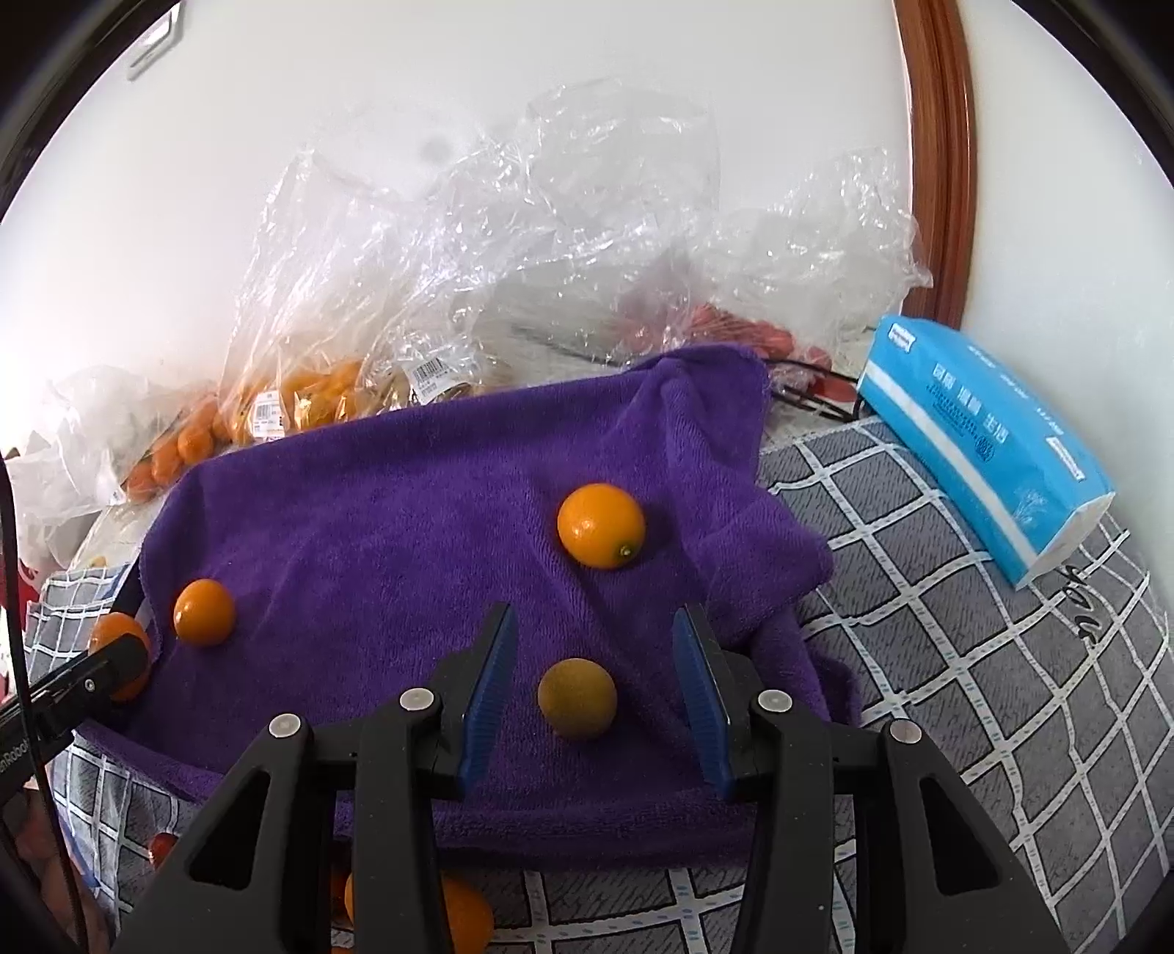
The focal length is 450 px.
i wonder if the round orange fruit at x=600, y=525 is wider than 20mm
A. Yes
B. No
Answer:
A
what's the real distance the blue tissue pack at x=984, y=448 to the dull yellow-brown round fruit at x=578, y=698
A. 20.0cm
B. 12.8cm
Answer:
A
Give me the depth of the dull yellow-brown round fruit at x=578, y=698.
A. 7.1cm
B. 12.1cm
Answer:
B
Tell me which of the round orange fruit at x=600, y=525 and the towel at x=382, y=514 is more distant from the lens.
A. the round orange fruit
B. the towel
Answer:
B
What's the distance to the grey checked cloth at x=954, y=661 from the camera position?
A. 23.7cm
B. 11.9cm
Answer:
B
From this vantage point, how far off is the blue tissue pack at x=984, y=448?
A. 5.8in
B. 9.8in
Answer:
A
